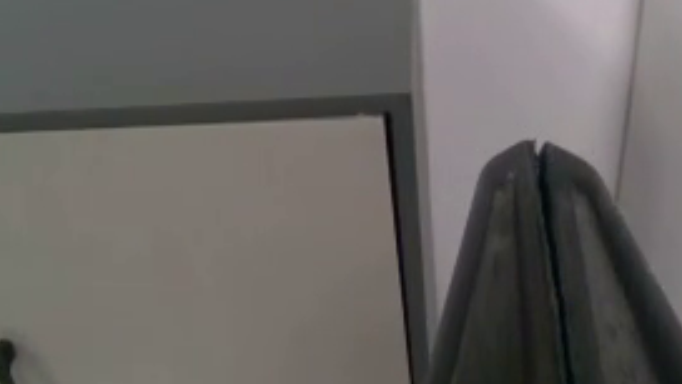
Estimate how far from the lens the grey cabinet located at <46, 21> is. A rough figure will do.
42cm
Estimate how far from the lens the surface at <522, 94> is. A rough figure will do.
62cm
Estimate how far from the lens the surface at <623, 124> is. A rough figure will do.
63cm
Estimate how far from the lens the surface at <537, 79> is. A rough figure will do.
61cm
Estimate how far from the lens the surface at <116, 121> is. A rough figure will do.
35cm
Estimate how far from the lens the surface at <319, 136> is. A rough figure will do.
34cm
